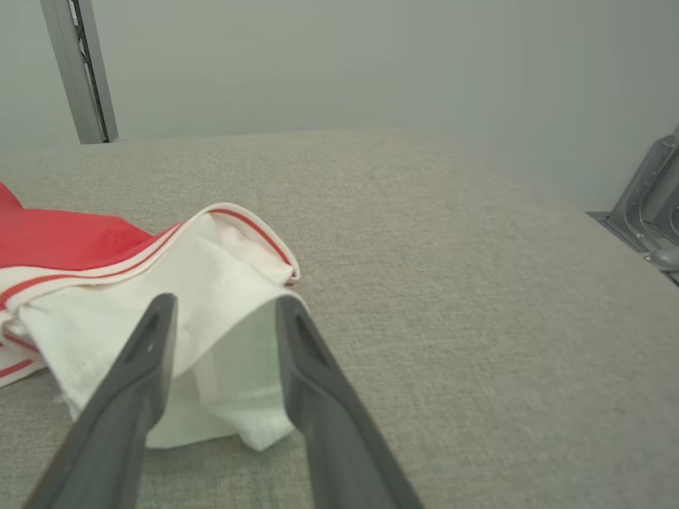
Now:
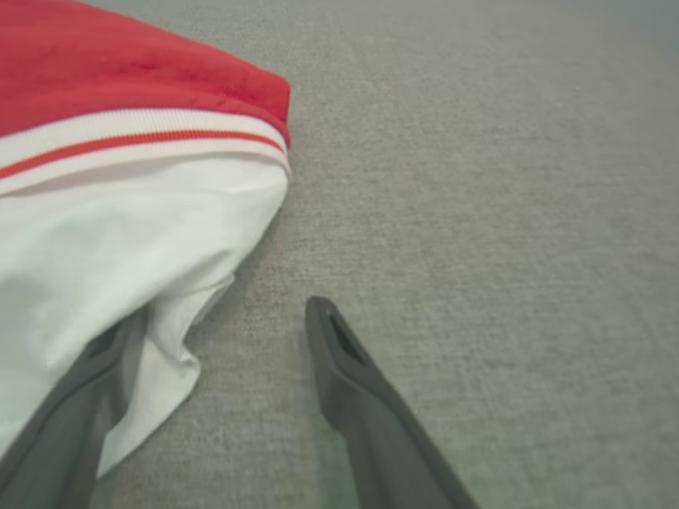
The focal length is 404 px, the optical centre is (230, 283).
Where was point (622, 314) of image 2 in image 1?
[399, 388]
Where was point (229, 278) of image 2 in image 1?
moved
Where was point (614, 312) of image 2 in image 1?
[394, 387]
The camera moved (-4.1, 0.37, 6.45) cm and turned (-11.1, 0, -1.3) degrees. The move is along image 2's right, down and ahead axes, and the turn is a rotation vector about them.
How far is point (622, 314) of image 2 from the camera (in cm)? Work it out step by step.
Match in image 1: (399, 388)
Lens distortion: too large to triangulate
Depth ≈ 11.1 cm
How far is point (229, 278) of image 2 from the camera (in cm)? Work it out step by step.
Match in image 1: it moved, so can't triangulate
Depth ≈ 9.9 cm
